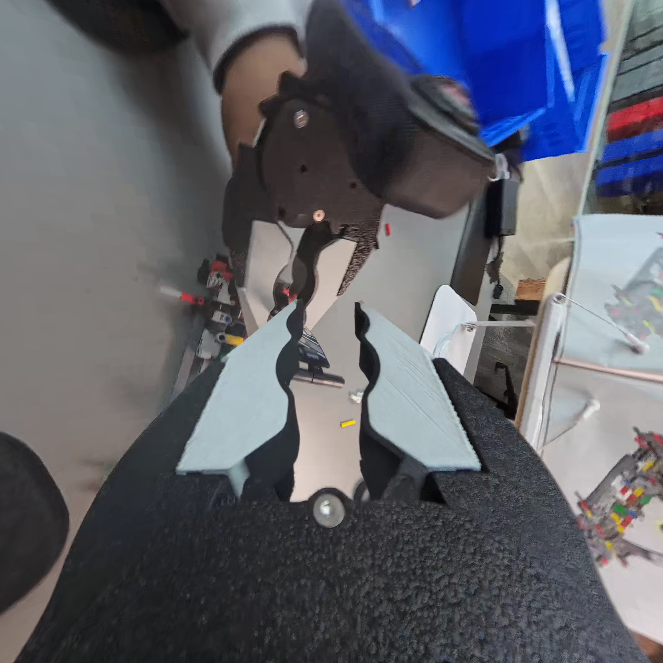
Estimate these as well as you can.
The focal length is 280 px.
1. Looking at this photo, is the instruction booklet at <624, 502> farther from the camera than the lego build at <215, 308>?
yes
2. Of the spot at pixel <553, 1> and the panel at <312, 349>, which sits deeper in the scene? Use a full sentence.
Depth comparison of the spot at pixel <553, 1> and the panel at <312, 349>: the farther is the spot at pixel <553, 1>.
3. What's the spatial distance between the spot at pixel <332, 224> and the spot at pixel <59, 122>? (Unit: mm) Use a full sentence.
The direct distance between the spot at pixel <332, 224> and the spot at pixel <59, 122> works out to 190 millimeters.
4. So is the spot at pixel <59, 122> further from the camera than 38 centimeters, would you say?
no
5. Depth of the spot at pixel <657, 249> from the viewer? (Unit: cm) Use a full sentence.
The camera is separated from the spot at pixel <657, 249> by 32.8 centimeters.
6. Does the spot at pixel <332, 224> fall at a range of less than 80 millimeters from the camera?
no
